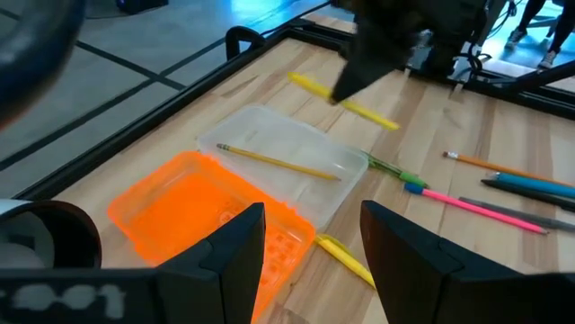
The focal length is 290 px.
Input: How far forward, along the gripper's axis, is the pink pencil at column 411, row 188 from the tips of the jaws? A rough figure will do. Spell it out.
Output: Two hundred seventy-one millimetres.
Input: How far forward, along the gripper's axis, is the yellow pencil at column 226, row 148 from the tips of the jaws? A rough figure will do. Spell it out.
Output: Three hundred twenty-eight millimetres.
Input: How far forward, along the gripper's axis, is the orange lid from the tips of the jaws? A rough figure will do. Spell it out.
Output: Two hundred forty millimetres.
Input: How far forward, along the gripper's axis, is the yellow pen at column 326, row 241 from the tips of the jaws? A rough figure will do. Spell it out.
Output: One hundred ninety-three millimetres.
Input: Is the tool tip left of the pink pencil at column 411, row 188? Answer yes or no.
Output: Yes.
